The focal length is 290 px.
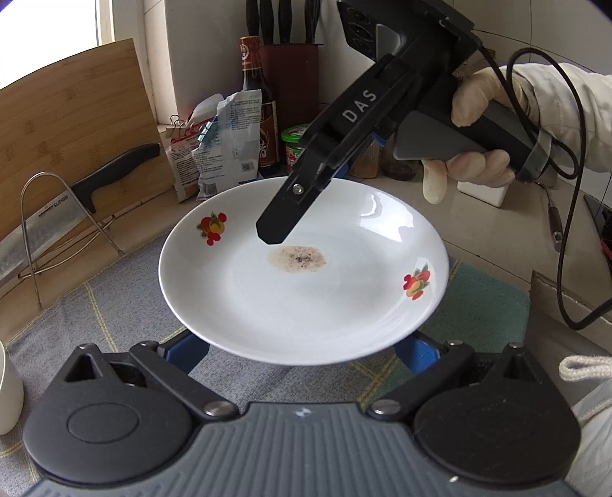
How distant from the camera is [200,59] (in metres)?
0.386

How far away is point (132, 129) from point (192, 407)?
0.383 meters

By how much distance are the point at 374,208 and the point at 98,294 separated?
30.9cm

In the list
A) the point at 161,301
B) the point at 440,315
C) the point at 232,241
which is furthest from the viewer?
the point at 161,301

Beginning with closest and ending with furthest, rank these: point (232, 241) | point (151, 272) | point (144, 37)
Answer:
point (232, 241) < point (151, 272) < point (144, 37)

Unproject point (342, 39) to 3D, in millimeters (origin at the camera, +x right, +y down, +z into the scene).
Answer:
(70, -386, 397)

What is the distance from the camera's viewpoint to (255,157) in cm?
42.1

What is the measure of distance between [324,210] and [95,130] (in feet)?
1.051

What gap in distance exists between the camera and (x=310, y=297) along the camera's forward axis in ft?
0.537

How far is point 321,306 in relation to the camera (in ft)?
0.518

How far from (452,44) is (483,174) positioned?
88 mm

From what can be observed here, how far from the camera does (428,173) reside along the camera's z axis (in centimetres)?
17.3

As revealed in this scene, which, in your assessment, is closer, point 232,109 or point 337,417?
point 337,417

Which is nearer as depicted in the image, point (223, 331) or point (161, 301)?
point (223, 331)

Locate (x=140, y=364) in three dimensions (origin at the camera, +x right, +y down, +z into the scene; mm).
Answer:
(-52, 35, 76)

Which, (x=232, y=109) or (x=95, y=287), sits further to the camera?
(x=232, y=109)

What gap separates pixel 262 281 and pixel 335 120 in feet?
0.340

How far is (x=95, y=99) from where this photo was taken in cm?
26.1

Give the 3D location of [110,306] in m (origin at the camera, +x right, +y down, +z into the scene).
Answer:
(-0.210, 0.056, 0.257)

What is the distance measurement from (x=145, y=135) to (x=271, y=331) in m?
0.338

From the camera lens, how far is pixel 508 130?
137 millimetres

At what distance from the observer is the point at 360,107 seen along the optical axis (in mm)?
105

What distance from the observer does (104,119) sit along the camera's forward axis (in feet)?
0.915
